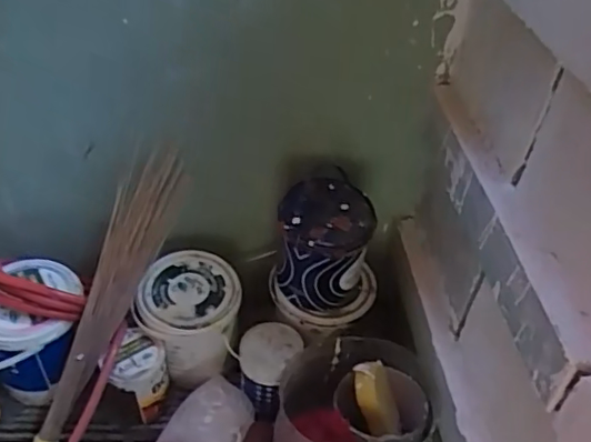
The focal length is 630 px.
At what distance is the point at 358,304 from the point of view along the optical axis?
1.068 metres

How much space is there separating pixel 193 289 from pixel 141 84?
345 mm

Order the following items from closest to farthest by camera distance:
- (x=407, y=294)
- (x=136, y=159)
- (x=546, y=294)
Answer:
(x=546, y=294), (x=136, y=159), (x=407, y=294)

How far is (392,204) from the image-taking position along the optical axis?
116.5 cm

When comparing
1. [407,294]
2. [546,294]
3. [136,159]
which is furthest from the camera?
[407,294]

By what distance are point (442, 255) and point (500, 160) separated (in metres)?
0.220

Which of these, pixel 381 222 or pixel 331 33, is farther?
pixel 381 222

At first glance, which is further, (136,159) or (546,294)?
(136,159)

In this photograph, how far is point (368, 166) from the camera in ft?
3.798

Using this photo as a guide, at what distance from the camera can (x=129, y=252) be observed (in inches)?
39.43

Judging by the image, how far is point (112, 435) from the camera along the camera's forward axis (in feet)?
3.485

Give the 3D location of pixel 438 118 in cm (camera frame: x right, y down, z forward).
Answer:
(22.7, -16.3, 101.1)

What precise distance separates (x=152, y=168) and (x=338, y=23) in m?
0.385

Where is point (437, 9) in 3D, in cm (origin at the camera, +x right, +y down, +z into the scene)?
(20.3, -30.4, 91.8)

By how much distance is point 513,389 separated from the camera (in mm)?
809

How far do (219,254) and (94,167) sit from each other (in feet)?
0.875

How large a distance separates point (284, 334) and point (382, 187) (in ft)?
1.073

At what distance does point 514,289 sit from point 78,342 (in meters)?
0.659

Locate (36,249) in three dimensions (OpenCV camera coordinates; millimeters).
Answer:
(-455, 50, 1099)

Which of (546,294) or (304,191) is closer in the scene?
(546,294)

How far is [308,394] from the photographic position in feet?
3.482

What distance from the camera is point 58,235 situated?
1.086 metres

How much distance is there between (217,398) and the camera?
3.341 ft
